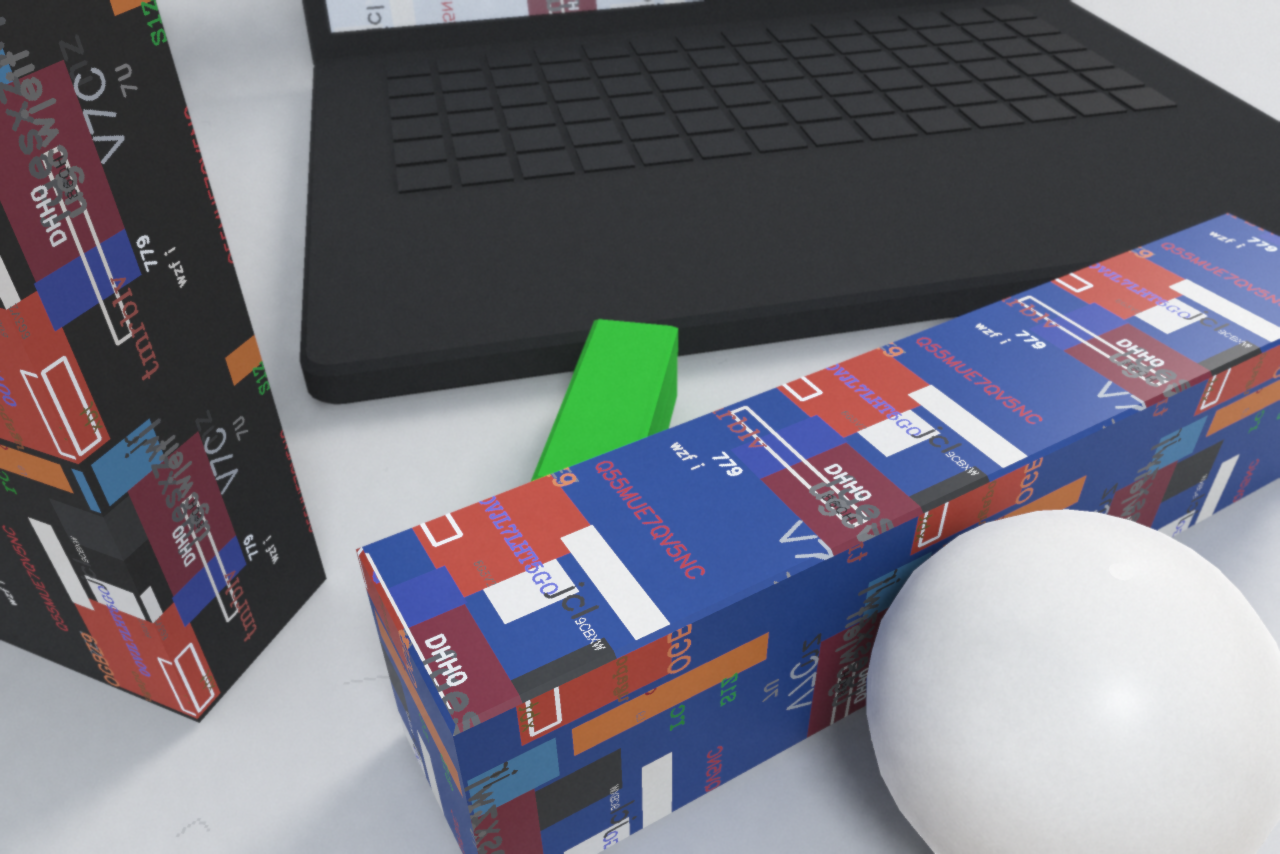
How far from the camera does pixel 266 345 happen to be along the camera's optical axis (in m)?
0.276

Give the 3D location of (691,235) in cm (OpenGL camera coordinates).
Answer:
(1.4, 5.4, -29.5)

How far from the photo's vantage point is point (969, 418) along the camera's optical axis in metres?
0.175

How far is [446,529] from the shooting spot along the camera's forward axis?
15.6 centimetres

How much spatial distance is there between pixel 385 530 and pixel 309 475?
0.027 m

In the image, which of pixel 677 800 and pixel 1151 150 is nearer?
pixel 677 800

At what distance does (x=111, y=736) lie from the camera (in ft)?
0.602

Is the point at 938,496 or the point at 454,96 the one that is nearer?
the point at 938,496

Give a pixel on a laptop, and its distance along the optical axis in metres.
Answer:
[728,172], 0.325 metres

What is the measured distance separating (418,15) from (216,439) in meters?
0.288

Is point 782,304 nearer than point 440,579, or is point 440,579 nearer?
point 440,579

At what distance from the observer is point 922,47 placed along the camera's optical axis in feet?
1.336

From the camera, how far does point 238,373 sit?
0.564ft

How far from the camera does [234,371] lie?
171 mm

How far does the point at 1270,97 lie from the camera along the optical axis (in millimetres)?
395

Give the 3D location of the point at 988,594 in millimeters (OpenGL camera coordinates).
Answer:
(46, -22, -138)

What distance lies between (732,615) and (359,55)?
0.335 meters

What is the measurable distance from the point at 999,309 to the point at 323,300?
166mm
